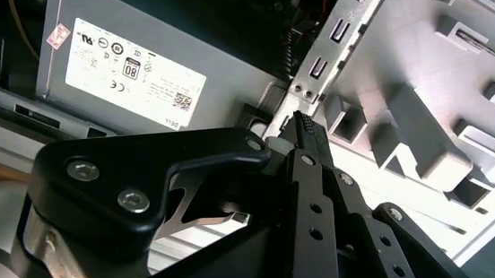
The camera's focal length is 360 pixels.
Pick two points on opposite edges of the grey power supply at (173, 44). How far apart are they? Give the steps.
Actual size ≈ 16.4 cm
Endpoints: (41, 53), (279, 37)
Size in the image = √((279 − 41)² + (53 − 37)²) = 239 px
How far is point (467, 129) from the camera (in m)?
0.37
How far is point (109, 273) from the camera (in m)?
0.07
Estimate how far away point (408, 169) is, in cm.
41.6
